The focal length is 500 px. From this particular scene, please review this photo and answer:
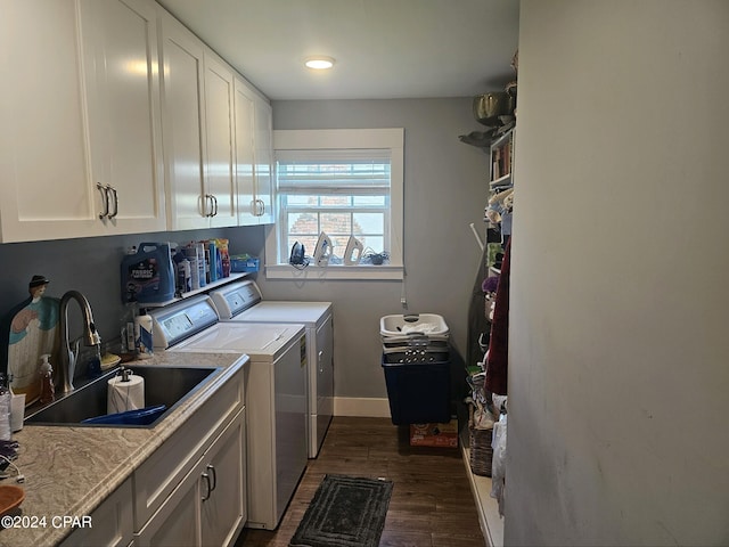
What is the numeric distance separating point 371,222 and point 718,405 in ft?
10.5

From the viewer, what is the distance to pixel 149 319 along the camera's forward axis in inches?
88.1

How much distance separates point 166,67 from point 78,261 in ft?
2.78

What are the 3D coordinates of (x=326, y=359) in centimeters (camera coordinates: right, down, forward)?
(-26, 59, 346)

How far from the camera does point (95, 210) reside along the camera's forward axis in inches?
60.0

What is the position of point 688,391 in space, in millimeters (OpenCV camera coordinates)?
(441, 160, 683)

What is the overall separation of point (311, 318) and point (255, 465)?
1.01m

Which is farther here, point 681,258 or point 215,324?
point 215,324

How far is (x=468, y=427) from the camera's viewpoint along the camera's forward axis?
3205 mm

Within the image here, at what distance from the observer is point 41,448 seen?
133 cm

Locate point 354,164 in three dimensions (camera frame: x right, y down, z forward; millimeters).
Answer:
(-71, -797, 3682)

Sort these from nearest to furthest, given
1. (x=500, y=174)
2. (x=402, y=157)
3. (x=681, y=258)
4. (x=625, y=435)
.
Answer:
(x=681, y=258) → (x=625, y=435) → (x=500, y=174) → (x=402, y=157)

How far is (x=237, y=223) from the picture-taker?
289cm

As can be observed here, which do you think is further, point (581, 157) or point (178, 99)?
point (178, 99)

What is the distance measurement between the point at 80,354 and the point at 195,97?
3.95ft

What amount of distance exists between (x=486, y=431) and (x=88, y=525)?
6.86 feet

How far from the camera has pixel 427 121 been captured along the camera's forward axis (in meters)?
3.53

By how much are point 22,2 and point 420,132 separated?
2631mm

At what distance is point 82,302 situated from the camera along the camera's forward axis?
1665mm

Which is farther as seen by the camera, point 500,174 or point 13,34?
point 500,174

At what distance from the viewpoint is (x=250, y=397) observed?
230 centimetres

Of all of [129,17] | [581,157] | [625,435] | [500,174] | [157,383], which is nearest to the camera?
[625,435]

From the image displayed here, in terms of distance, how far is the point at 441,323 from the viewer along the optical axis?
3.41 meters
